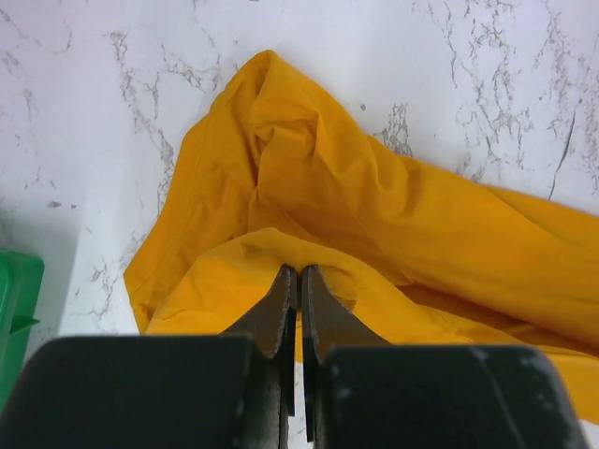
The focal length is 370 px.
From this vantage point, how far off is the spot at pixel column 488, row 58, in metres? It's about 0.310 metres away.
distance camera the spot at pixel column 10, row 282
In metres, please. 0.247 metres or so.
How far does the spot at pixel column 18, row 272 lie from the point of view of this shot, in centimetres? It's about 25.3 centimetres away.
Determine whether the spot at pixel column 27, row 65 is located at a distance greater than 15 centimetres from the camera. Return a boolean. True
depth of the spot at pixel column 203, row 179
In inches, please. Its depth is about 11.6 inches.
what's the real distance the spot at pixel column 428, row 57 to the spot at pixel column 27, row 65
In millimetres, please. 326 millimetres or so.
